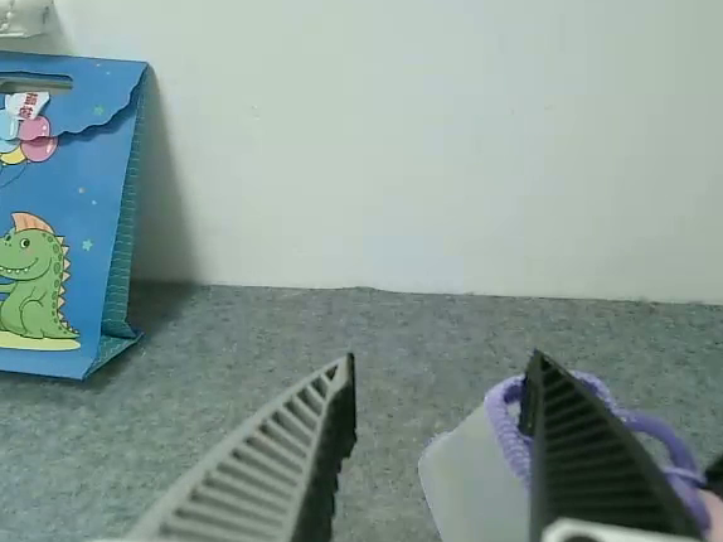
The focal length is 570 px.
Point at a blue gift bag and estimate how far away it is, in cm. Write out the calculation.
Position in the image: (63, 214)
Edges: (65, 377), (74, 57)
Apparent size = √((74 − 65)² + (377 − 57)²) = 320 px
Actual size ≈ 25.5 cm
Distance from the camera = focal length × actual size ÷ apparent size = 570 × 25.5 ÷ 320 = 45.4 cm
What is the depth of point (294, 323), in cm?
51.6
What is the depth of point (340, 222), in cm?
53.0
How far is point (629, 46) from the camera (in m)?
0.437
